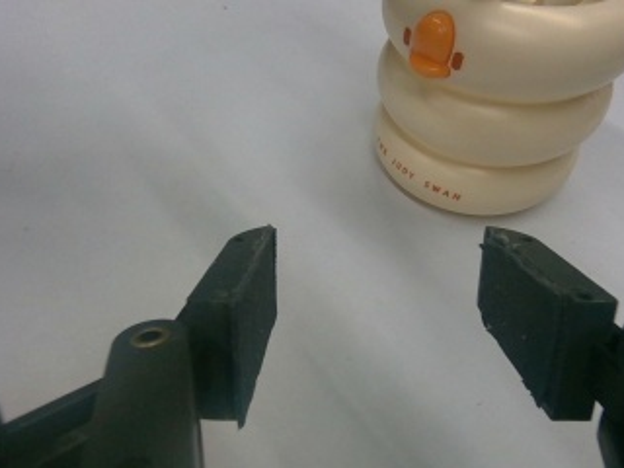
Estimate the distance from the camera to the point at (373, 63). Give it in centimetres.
28.9 cm
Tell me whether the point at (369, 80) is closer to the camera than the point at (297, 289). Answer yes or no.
no
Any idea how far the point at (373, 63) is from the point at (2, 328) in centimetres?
25.5 cm
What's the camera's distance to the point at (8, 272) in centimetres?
19.9 cm
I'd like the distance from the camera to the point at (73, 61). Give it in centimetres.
30.4 cm
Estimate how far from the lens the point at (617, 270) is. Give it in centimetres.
18.0 cm
